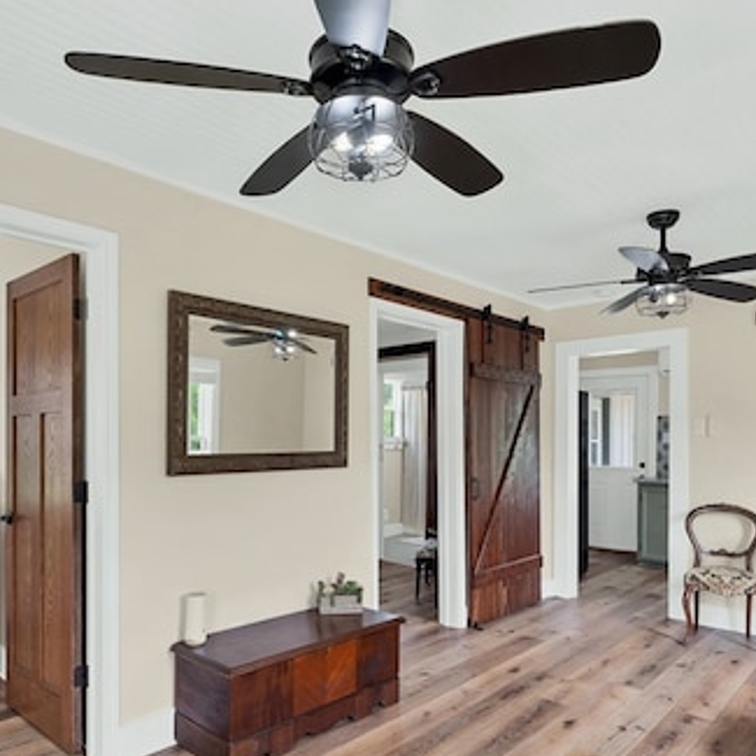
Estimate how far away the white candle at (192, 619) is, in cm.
288.3
